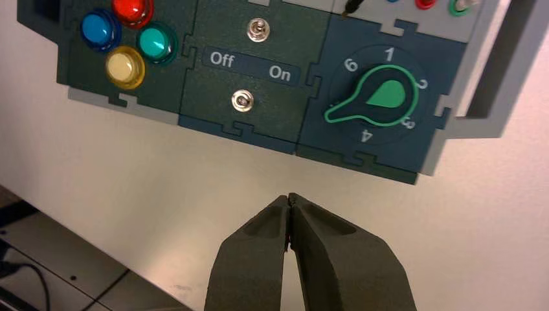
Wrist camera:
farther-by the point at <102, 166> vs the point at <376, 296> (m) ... 0.256
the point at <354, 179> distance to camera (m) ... 0.289
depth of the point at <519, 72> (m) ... 0.194
